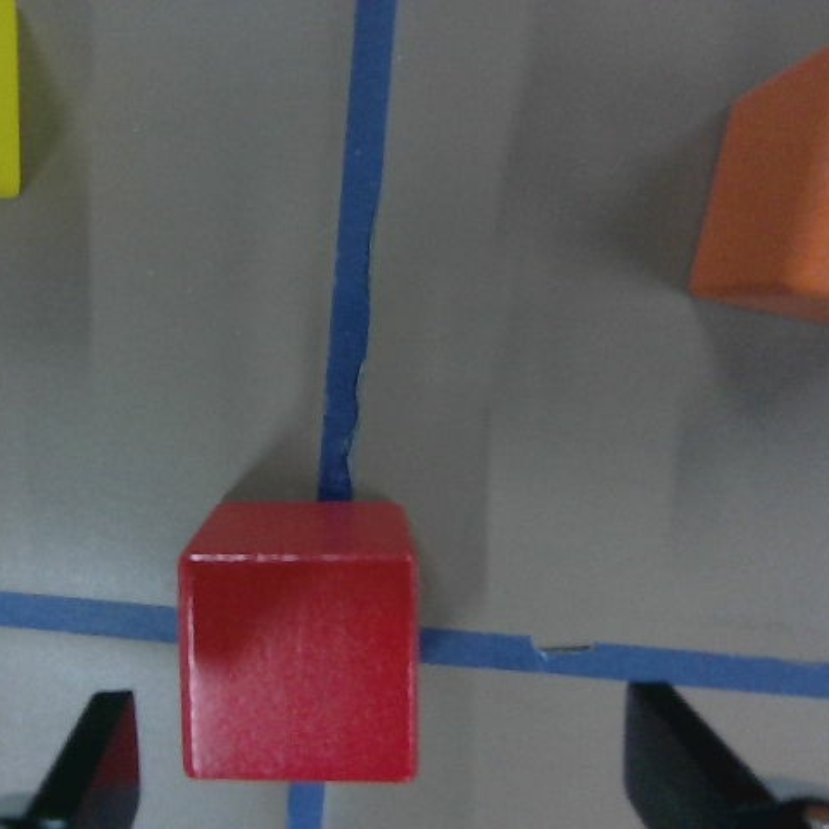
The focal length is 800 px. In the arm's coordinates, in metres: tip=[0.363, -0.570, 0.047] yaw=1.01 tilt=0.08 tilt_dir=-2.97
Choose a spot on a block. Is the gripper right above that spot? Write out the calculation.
Block: at (299, 641)
Where the gripper would land: (374, 690)
Gap right in the image: about -0.015 m
Gap up in the image: about 0.011 m
Image right, in the arm's axes = (cos(yaw), sin(yaw)) = (cos(1.01), sin(1.01)) = (0.532, 0.847)
Image up, in the arm's axes = (-sin(yaw), cos(yaw)) = (-0.847, 0.532)
Move = gap right * image right + gap up * image up = -0.015 * (0.532, 0.847) + 0.011 * (-0.847, 0.532) = (-0.017, -0.007) m
Goal = tip + move = (0.363, -0.570) + (-0.017, -0.007) = (0.346, -0.577) m
Length of the move = sqrt((-0.017)^2 + (-0.007)^2) = 0.018 m
Lined up (within 0.02 m)? 0.018 < 0.02, so yes
